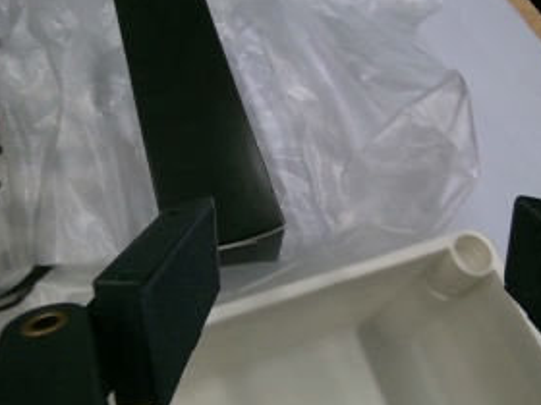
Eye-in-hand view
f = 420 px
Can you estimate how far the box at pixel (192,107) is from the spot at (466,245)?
13.7 cm
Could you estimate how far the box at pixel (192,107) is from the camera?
20.2 cm
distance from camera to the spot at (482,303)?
15.9 cm
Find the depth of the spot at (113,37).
28.2 cm
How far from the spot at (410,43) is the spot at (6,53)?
22.2 cm
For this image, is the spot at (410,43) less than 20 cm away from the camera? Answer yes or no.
no
